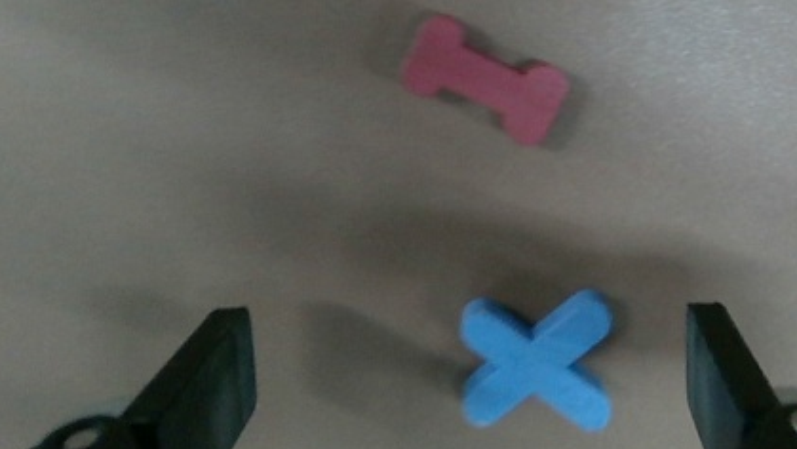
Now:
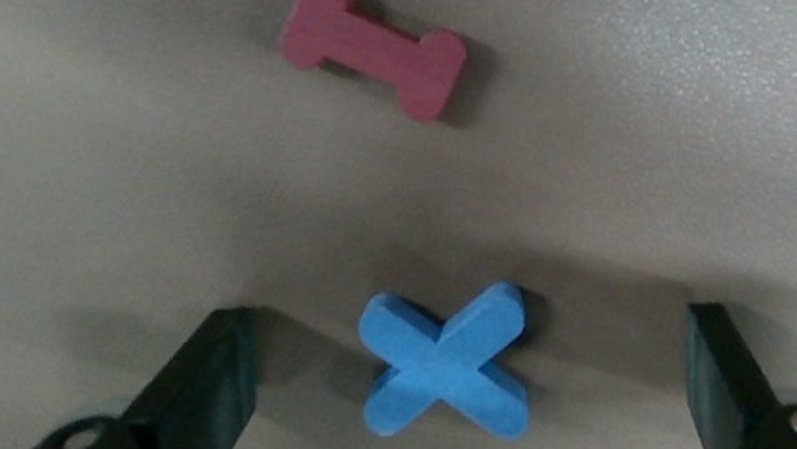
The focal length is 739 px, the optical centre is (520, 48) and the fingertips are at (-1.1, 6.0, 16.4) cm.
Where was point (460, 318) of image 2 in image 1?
[551, 321]
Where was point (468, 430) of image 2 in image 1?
[557, 423]
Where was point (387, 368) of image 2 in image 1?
[483, 365]
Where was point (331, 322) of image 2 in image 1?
[432, 321]
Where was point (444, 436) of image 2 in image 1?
[534, 428]
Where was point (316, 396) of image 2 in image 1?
[411, 389]
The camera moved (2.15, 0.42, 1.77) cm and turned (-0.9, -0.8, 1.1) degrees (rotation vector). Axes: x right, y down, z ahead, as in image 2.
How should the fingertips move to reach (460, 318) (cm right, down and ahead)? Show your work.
Match in image 1: (551, 321)
Lens distortion: small
Without the rotation = (551, 321) rotated by (0.9, 0.8, -1.1) degrees = (566, 307)
Shift in x = 566 - 460 = 106 px
Pixels from centre = 566 - 520 = 46 px
Depth = (focal length * move right - pixels from centre * move ahead) / shift = (739 * 2.15 - 46 * 1.77) / 106 = (1588.85 - 81.42) / 106 = 1507.43 / 106 = 14.2 cm
Right of the camera = (x - centre x) * depth / focal length = (460 - 520) * 14.2 / 739 = -1.2 cm
Down from the camera = (y - centre y) * depth / focal length = (318 - 48) * 14.2 / 739 = 5.2 cm
Offset = (right, down, depth) - fingertips = (-1.2, 5.2, 14.2) - (-1.1, 6.0, 16.4) = (-0.1, -0.8, -2.2) cm
Would closing now pinch that exact spot? maybe
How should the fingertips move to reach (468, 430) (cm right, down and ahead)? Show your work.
Match in image 1: (557, 423)
Lens distortion: small
Without the rotation = (557, 423) rotated by (0.9, 0.8, -1.1) degrees = (574, 408)
Shift in x = 574 - 468 = 106 px
Pixels from centre = 574 - 520 = 54 px
Depth = (focal length * move right - pixels from centre * move ahead) / shift = (739 * 2.15 - 54 * 1.77) / 106 = (1588.85 - 95.58) / 106 = 1493.27 / 106 = 14.1 cm
Right of the camera = (x - centre x) * depth / focal length = (468 - 520) * 14.1 / 739 = -1.0 cm
Down from the camera = (y - centre y) * depth / focal length = (430 - 48) * 14.1 / 739 = 7.3 cm
Offset = (right, down, depth) - fingertips = (-1.0, 7.3, 14.1) - (-1.1, 6.0, 16.4) = (0.1, 1.3, -2.3) cm
Would closing now pinch that exact spot? maybe
